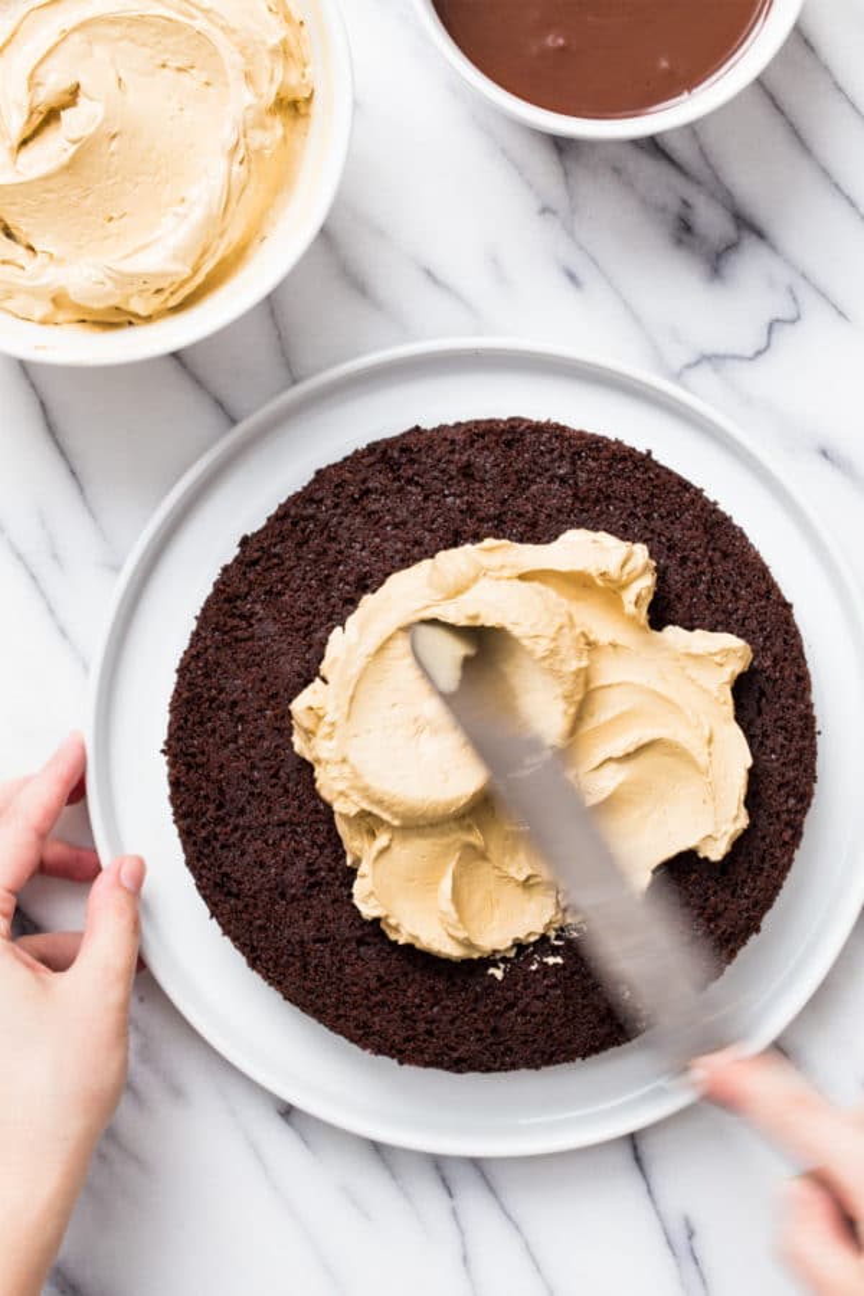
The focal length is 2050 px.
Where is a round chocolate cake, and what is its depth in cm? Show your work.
Position in the image: (275, 788)
Opposite edges: (275, 984), (650, 460)
Apparent span = √((650 - 275)² + (984 - 460)²) = 644 px
Actual span ≈ 20.3 cm
Depth = focal length × actual span / apparent span = 2050 × 20.3 / 644 = 64.6 cm
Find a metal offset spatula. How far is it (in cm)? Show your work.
Position in the image: (575, 846)
Opposite edges: (437, 621), (700, 1053)
Apparent span = √((700 - 437)² + (1053 - 621)²) = 506 px
Actual span ≈ 15.0 cm
Depth = focal length × actual span / apparent span = 2050 × 15.0 / 506 = 60.8 cm
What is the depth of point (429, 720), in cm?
61.5
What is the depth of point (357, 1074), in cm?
67.6
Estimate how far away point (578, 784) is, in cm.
61.8
